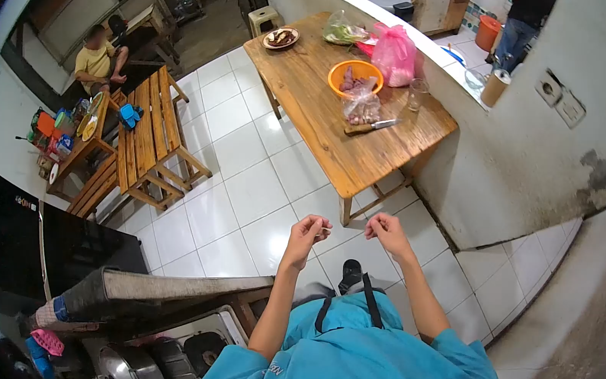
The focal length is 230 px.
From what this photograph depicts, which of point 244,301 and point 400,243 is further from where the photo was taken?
point 244,301

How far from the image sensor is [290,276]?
0.469m

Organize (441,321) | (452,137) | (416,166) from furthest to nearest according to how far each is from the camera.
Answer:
1. (416,166)
2. (452,137)
3. (441,321)

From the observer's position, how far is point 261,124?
1.789 m

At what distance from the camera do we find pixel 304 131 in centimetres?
88.1

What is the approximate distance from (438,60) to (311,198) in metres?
1.086

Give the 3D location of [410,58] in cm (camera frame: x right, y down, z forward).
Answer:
(41.8, -51.2, 74.0)

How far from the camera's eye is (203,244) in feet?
4.934

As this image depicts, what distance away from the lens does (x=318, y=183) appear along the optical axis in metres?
1.521

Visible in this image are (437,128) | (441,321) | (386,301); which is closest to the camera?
(441,321)

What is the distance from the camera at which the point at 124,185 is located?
3.918 feet

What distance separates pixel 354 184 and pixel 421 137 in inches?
12.79

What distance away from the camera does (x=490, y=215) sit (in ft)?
2.692

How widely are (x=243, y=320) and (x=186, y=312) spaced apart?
0.237 metres

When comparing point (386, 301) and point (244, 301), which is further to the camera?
point (244, 301)

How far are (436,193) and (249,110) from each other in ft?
5.096

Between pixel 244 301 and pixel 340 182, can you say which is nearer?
pixel 340 182

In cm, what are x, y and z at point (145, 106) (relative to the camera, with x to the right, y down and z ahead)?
(-122.1, -60.6, 141.4)

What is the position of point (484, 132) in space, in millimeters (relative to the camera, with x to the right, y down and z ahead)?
(686, -207, 671)

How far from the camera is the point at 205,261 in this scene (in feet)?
4.807

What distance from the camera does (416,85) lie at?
72.7 centimetres

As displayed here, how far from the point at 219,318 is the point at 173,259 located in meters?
0.996

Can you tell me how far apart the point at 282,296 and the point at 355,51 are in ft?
3.525
